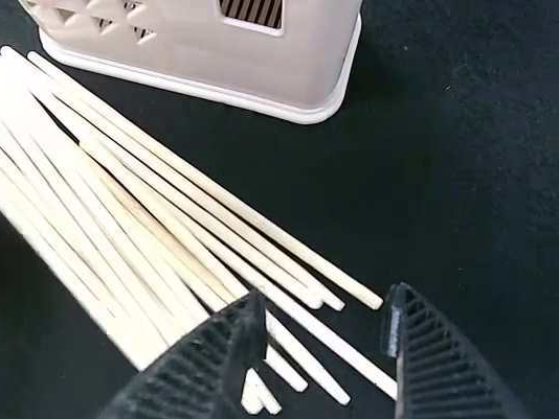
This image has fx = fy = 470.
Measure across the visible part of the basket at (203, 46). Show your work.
True size: about 13.3 cm
Opposite edges: (60, 62), (352, 62)
Size in the image = 352 - 60 = 292 px
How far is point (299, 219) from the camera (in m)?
0.21
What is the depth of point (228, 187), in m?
0.21
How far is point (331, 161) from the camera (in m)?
0.21
